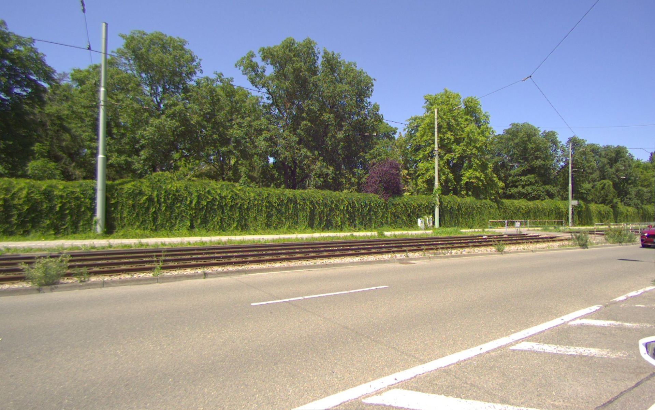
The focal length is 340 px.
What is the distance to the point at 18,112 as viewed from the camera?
2218 cm

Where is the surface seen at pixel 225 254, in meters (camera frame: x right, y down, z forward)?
(-3.57, 1.54, 11.47)

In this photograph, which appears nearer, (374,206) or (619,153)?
(374,206)

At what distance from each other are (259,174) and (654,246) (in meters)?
41.6

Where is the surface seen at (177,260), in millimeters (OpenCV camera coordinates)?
(-4765, 1602, 10504)

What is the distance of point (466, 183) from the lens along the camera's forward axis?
42.0m

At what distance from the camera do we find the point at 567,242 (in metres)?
16.0

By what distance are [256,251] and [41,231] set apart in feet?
37.6

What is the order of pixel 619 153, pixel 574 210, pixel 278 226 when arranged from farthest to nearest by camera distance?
1. pixel 619 153
2. pixel 574 210
3. pixel 278 226

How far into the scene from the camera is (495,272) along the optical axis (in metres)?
8.41

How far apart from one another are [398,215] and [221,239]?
16630 mm

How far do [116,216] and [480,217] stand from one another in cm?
3155

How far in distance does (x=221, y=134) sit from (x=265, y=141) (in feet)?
12.7

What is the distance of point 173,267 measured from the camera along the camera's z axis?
9.14m

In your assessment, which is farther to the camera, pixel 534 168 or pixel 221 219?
pixel 534 168

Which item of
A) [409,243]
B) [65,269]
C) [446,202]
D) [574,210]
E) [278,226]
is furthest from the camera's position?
[574,210]

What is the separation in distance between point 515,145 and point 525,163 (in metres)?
3.19

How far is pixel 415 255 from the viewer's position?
11.5 m

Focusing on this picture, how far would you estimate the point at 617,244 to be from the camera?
16.1 m

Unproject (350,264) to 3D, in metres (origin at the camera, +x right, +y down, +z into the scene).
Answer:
(0.61, 1.59, 9.78)

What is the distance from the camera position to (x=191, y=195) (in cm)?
1938

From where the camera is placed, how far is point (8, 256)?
1077cm

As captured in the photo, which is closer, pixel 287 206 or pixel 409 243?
pixel 409 243
